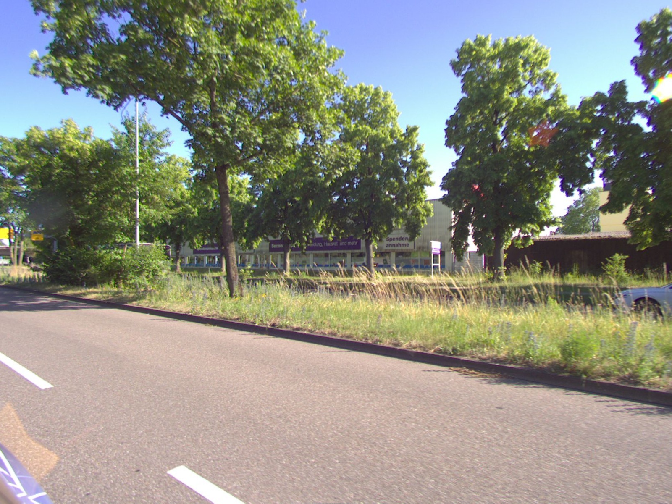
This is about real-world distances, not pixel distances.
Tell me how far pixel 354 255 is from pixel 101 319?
3697cm

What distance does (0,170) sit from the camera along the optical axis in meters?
31.6

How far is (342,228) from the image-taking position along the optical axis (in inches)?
1444

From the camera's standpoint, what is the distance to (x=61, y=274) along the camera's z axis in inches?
748

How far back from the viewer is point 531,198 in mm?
25062

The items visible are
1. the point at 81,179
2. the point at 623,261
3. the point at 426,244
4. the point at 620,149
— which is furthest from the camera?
the point at 426,244

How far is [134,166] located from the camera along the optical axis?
64.2ft

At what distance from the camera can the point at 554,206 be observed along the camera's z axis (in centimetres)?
2765

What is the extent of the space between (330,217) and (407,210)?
7.30 meters

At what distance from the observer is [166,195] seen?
2017cm

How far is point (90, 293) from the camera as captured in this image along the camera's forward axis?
15642 mm

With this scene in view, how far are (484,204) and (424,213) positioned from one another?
35.1 feet

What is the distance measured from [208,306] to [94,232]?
33.2ft

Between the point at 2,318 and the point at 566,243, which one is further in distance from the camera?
the point at 566,243

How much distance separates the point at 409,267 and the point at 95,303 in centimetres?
3064

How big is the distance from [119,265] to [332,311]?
1347 cm

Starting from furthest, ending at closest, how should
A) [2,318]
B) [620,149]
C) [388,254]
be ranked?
1. [388,254]
2. [620,149]
3. [2,318]

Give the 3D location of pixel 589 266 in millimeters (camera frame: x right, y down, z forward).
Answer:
(18525, 1006, 30584)

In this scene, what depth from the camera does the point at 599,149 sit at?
24236mm

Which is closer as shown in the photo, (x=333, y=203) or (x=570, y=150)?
(x=570, y=150)

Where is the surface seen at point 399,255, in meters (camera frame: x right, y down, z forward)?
(6.51, 0.34, 42.82)

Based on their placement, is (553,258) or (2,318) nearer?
(2,318)

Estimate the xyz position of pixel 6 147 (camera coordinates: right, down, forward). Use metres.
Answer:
(-24.58, -7.57, 31.24)
